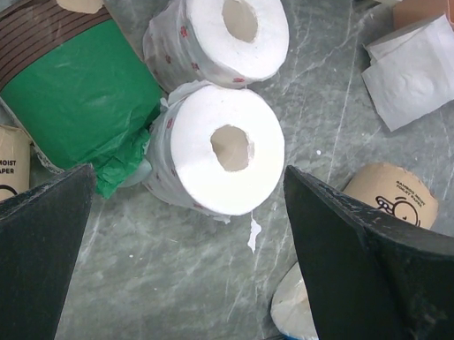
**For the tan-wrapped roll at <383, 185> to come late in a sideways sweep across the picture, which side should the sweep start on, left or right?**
left

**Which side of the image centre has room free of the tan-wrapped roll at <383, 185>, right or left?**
left

